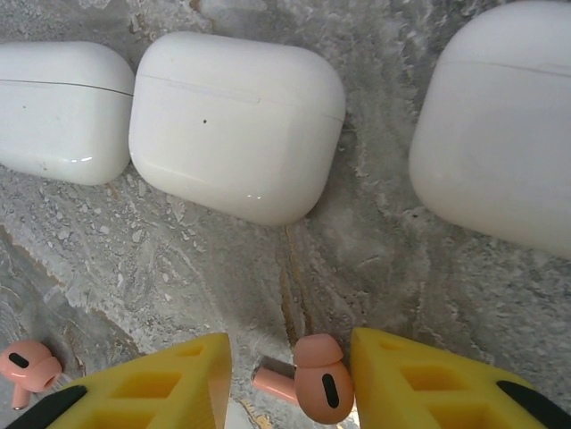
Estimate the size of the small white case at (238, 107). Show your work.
Real size ≈ 4.2 cm
Edge pixels: (224, 211), (248, 41)
Size in pixels = √((248 - 224)² + (211 - 41)²) = 172 px
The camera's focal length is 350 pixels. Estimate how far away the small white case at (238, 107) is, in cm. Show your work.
Depth = focal length × real size / size in pixels = 350 × 4.2 / 172 = 8.5 cm
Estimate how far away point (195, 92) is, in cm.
8.6
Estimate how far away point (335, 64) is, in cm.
9.3
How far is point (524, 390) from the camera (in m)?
0.06
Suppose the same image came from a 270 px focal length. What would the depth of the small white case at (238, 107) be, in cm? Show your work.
Depth = focal length × real size / size in pixels = 270 × 4.2 / 172 = 6.6 cm
